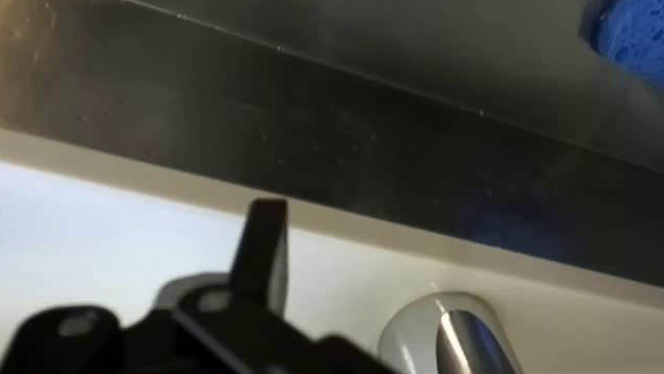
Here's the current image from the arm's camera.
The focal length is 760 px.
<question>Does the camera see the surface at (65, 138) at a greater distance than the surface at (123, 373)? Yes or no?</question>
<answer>yes</answer>
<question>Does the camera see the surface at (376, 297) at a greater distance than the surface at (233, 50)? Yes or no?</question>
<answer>no</answer>
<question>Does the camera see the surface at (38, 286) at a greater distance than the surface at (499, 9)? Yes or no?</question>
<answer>no</answer>
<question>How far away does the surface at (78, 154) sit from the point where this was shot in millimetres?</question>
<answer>254 millimeters</answer>
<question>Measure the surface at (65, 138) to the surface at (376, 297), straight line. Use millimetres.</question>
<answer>129 millimeters</answer>
